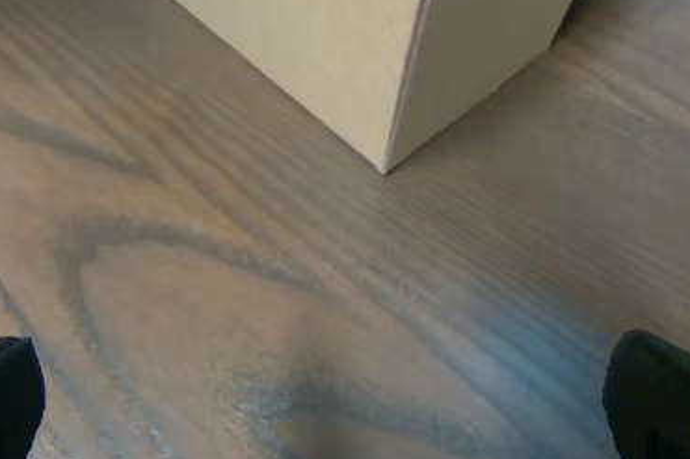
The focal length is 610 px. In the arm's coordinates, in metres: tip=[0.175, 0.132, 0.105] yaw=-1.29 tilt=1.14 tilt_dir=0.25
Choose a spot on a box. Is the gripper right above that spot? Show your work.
Box: at (389, 25)
Where the gripper would land: below the picture
Gap right in the picture ≈ 0.028 m
Gap up in the picture ≈ 0.145 m
Picture right, in the arm's axes = (cos(yaw), sin(yaw)) = (cos(-1.29), sin(-1.29)) = (0.277, -0.961)
Picture up, in the arm's axes = (-sin(yaw), cos(yaw)) = (0.961, 0.277)
Move = gap right × picture right + gap up × picture up = 0.028 × (0.277, -0.961) + 0.145 × (0.961, 0.277) = (0.147, 0.013) m
Target = tip + move = (0.175, 0.132) + (0.147, 0.013) = (0.322, 0.145) m
Distance to move = √(0.147² + 0.013²) = 0.148 m
Lined up (within 0.02 m)? 0.148 ≥ 0.02, so no
